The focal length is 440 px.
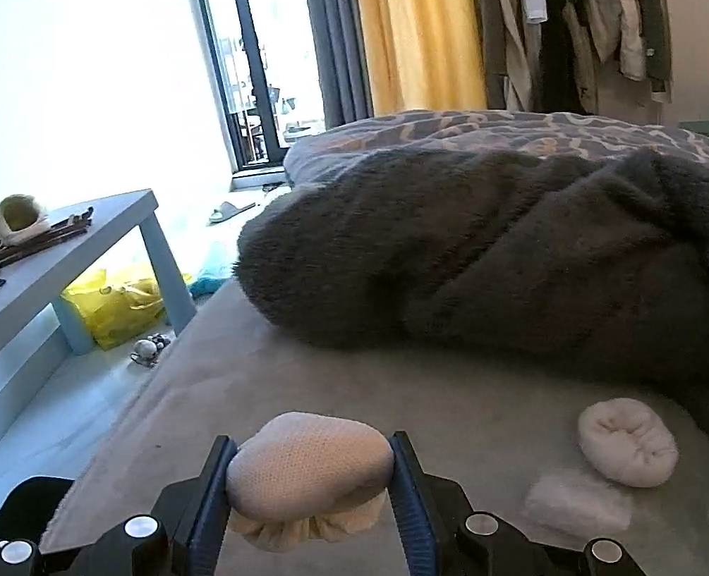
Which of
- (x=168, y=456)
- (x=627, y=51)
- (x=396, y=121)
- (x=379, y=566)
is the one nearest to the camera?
(x=379, y=566)

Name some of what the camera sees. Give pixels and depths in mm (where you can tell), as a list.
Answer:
- white rolled sock ball [308,476]: 96 mm
- light blue side table [43,292]: 546 mm
- thick dark grey blanket [559,256]: 251 mm
- crumpled clear plastic scrap [578,500]
- yellow bag [113,299]: 1123 mm

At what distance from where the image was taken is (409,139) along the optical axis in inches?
29.97

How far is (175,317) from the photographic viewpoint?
980 millimetres

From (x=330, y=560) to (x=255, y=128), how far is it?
2.429 meters

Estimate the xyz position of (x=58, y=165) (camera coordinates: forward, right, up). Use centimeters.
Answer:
(112.2, -93.1, 42.5)

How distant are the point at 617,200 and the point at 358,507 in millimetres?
284

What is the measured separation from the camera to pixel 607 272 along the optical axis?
0.828 feet

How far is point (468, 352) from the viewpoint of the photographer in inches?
12.80

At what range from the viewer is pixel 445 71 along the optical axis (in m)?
1.659

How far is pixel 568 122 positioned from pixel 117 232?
98.4 cm

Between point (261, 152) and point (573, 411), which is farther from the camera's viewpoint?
point (261, 152)

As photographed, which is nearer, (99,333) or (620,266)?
(620,266)

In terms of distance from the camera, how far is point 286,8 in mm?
1884

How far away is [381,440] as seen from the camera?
10.9cm

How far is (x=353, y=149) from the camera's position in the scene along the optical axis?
700mm

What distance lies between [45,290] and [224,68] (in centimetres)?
195.9

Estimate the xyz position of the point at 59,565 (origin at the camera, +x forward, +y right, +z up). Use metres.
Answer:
(0.057, -0.057, -0.053)
